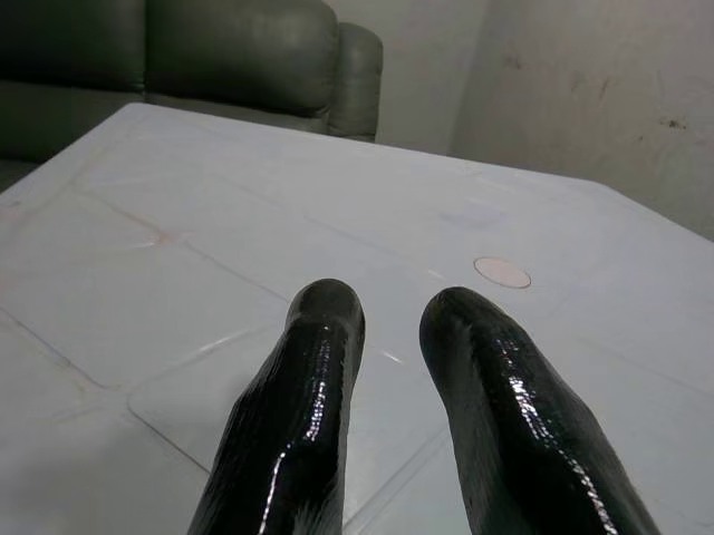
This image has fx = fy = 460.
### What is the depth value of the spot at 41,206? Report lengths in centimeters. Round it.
Around 33 cm

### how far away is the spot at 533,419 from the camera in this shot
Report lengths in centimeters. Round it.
Around 6 cm

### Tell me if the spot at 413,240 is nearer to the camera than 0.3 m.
Nope

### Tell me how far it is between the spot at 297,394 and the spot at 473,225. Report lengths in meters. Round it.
Around 0.44 m

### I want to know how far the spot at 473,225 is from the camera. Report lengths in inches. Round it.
Around 19 in

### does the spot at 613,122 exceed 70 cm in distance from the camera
Yep

